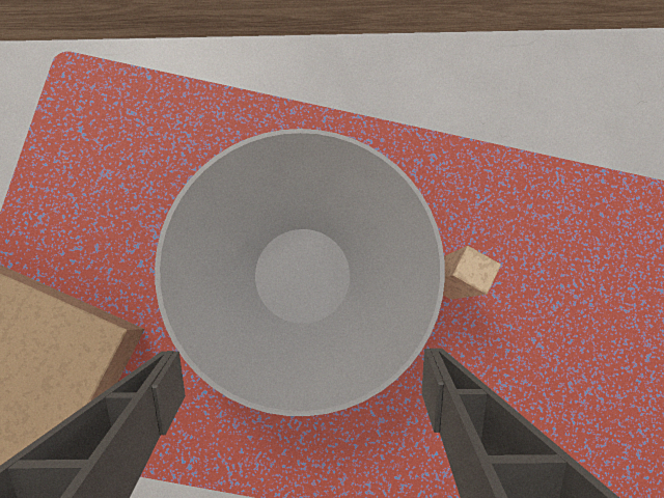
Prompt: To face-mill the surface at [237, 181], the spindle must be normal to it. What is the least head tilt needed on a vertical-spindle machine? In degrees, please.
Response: 53

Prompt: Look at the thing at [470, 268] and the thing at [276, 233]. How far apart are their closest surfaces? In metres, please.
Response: 0.005

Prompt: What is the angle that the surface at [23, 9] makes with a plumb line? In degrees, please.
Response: 0

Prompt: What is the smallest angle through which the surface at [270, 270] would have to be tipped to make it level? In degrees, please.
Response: 0

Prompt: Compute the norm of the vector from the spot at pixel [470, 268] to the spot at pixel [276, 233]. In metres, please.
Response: 0.133

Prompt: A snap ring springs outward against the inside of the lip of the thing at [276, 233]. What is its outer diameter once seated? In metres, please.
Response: 0.158

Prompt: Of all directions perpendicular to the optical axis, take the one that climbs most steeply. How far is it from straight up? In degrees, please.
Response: 80

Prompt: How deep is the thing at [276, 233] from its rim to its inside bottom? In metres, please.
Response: 0.060

